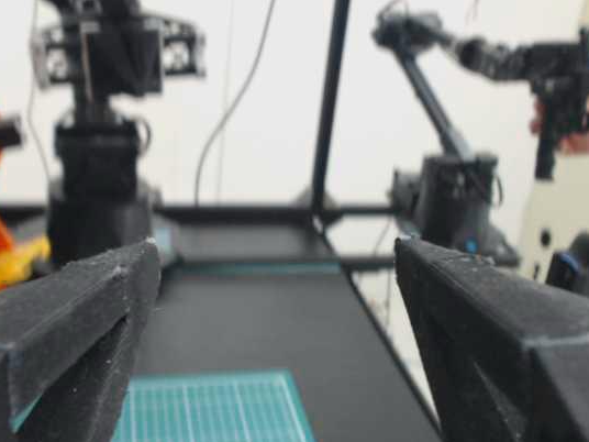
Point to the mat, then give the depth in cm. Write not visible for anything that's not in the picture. (x=211, y=416), 63.5 cm
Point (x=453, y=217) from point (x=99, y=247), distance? Around 45.9 cm
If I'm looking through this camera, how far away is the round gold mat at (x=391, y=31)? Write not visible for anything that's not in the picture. not visible
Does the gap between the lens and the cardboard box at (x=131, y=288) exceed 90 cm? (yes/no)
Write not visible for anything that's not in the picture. not visible
